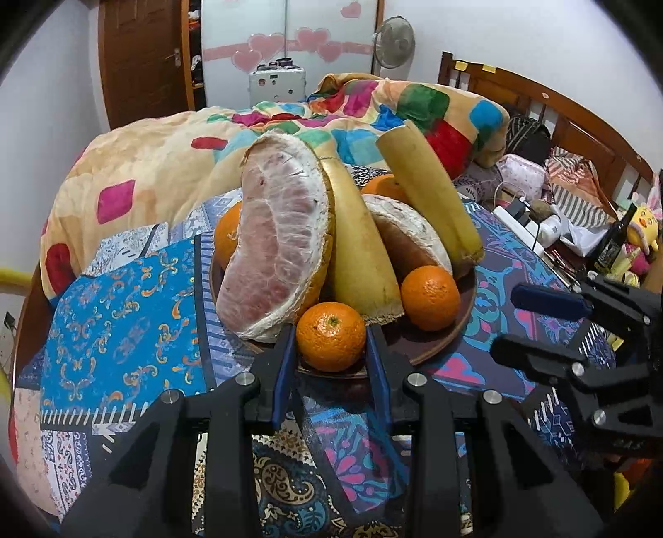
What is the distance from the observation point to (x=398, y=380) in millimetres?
77

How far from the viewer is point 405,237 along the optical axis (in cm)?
14.8

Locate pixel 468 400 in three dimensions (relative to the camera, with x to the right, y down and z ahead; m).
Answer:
(0.044, 0.043, 0.065)

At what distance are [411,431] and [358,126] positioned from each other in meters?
0.642

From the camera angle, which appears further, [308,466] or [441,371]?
[441,371]

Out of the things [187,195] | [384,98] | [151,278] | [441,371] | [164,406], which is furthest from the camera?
[384,98]

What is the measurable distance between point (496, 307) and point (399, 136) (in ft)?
0.479

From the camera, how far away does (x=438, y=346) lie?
12.2 cm

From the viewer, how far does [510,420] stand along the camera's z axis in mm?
51

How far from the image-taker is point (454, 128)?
1.629 ft

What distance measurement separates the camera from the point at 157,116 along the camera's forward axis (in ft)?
5.337

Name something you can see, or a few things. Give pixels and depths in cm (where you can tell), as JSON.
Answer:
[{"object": "colourful quilt", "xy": [373, 108], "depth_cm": 67.1}, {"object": "wooden headboard", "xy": [539, 99]}, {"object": "brown plate", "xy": [431, 348], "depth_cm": 12.2}]

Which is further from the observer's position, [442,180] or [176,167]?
[176,167]

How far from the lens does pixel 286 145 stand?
12.1 cm

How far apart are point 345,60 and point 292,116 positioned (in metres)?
1.409

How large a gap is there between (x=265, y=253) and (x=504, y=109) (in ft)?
2.330

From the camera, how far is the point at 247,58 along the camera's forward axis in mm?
1292

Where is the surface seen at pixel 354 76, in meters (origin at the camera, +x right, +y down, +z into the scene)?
(0.091, -0.767, 0.813)
